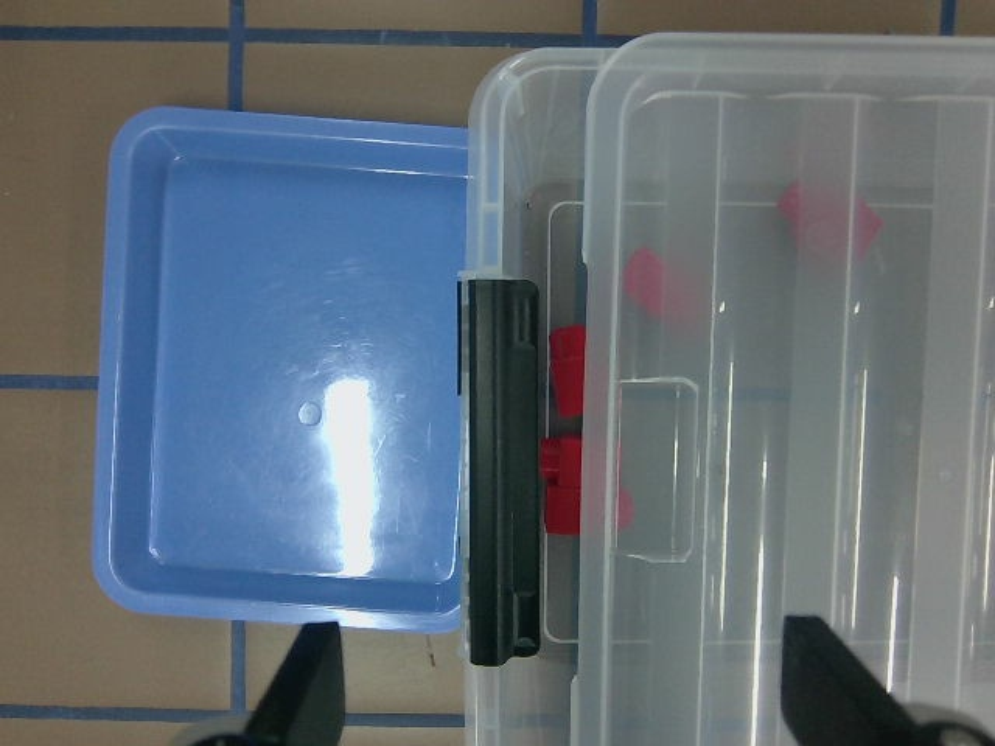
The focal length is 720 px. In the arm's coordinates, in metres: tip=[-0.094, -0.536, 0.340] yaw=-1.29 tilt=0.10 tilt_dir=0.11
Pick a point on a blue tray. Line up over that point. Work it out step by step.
Blue tray: at (277, 412)
Spot straight below the gripper: (526, 496)
Offset right in the image ≈ -0.165 m
Offset up in the image ≈ 0.032 m
Image right, in the arm's axes = (cos(yaw), sin(yaw)) = (cos(-1.29), sin(-1.29)) = (0.277, -0.961)
Image up, in the arm's axes = (-sin(yaw), cos(yaw)) = (0.961, 0.277)
Move = offset right * image right + offset up * image up = -0.165 * (0.277, -0.961) + 0.032 * (0.961, 0.277) = (-0.015, 0.167) m
New position = tip + move = (-0.094, -0.536) + (-0.015, 0.167) = (-0.109, -0.369) m
Distance to move = sqrt((-0.015)^2 + 0.167^2) = 0.168 m
Already lined up (within 0.02 m)? 0.168 >= 0.02, so no
